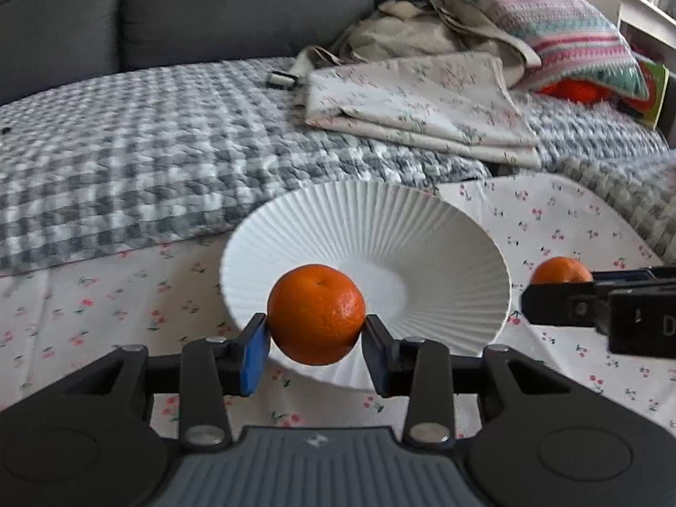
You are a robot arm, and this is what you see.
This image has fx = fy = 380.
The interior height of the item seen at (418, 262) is 4 cm.
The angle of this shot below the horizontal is 44 degrees.
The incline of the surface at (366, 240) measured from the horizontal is 24 degrees.
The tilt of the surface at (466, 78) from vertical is 44 degrees.
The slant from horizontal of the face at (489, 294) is 33 degrees.
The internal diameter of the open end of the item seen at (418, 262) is 20 cm.
